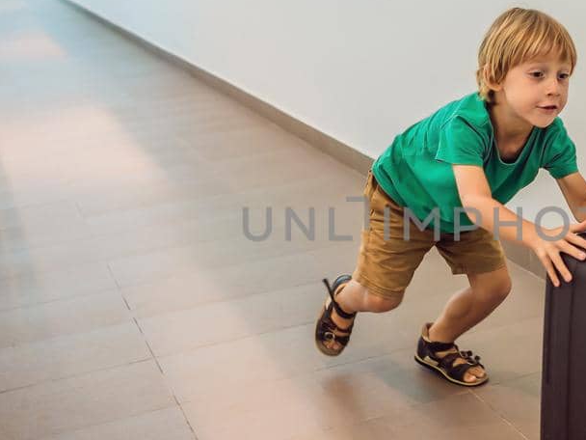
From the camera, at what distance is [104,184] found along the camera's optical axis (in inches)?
174

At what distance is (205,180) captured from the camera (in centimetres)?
437

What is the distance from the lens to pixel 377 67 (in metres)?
4.03

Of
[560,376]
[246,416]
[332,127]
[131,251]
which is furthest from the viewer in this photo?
[332,127]

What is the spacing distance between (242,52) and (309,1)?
1051mm

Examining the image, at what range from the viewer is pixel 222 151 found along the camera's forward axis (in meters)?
4.81

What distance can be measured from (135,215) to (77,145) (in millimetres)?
1244

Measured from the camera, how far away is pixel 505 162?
6.98ft

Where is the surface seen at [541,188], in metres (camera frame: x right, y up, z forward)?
(0.69, 0.09, 3.09)

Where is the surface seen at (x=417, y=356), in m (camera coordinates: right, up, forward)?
(0.30, -0.32, 2.66)

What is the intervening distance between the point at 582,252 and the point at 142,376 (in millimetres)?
1317

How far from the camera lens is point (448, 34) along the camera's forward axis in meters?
3.48

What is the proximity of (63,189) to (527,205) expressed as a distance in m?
1.95

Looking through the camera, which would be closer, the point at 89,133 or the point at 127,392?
the point at 127,392

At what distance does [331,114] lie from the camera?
4.55 metres

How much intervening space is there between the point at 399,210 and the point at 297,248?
1205 millimetres

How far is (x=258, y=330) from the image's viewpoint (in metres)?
2.94

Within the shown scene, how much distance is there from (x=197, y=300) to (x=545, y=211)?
3.23 feet

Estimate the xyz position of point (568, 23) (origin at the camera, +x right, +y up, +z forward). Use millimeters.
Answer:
(701, 504, 2822)

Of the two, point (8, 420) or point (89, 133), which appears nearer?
point (8, 420)

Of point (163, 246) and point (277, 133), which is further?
point (277, 133)

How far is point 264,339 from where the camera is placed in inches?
113

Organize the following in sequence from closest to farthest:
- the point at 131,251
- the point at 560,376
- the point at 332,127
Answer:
the point at 560,376, the point at 131,251, the point at 332,127
